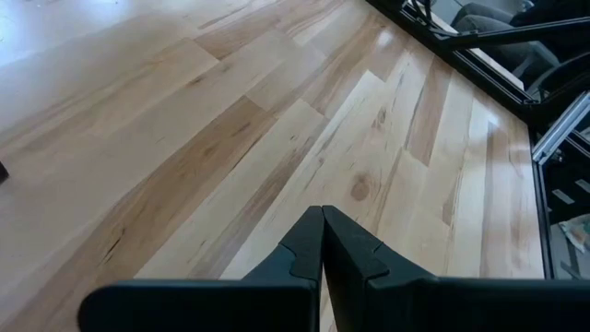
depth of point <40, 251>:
175 mm
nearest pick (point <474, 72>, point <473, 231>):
Point <473, 231>
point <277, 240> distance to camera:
240 mm
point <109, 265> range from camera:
185 mm
